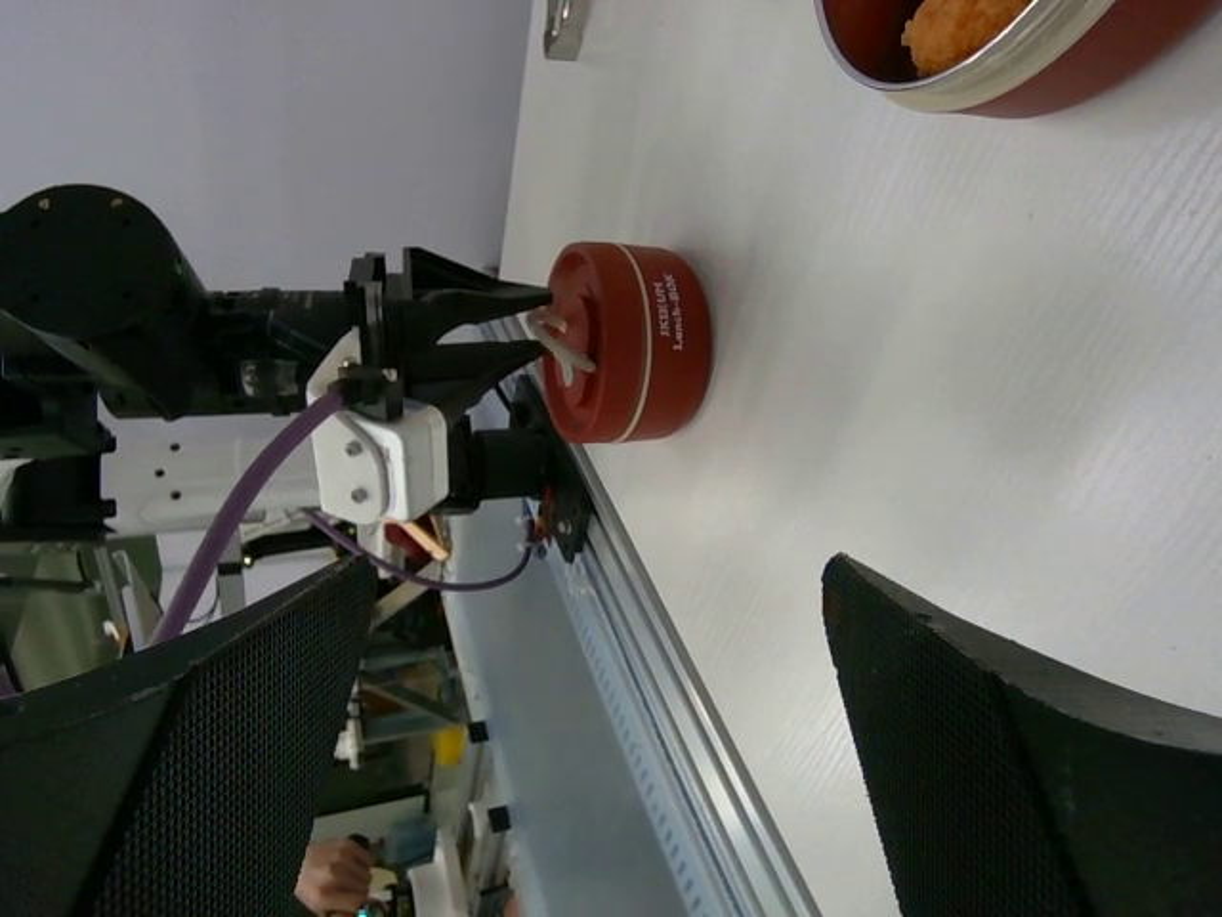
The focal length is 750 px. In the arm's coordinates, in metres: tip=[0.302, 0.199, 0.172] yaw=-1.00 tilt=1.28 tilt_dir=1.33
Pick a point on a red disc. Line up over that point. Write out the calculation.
Red disc: at (631, 300)
Spot straight below the gripper: (1105, 516)
Error right in the image ~ -0.228 m
Error up in the image ~ 0.082 m
Image right, in the arm's axes = (cos(yaw), sin(yaw)) = (cos(-1.00), sin(-1.00)) = (0.540, -0.841)
Image up, in the arm's axes = (-sin(yaw), cos(yaw)) = (0.841, 0.540)
Move = error right * image right + error up * image up = -0.228 * (0.540, -0.841) + 0.082 * (0.841, 0.540) = (-0.054, 0.236) m
Target = tip + move = (0.302, 0.199) + (-0.054, 0.236) = (0.248, 0.435) m
Distance to move = sqrt((-0.054)**2 + 0.236**2) = 0.242 m
Lined up before moving (within 0.02 m)? 0.242 >= 0.02, so no
